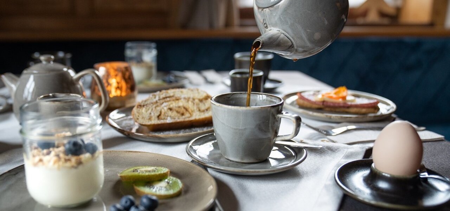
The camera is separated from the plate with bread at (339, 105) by 973 mm.
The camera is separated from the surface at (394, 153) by 669 mm.
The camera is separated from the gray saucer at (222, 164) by 716 mm.
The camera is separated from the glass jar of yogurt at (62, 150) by 628 mm.
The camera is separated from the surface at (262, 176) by 702 mm.
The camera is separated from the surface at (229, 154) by 729 mm.
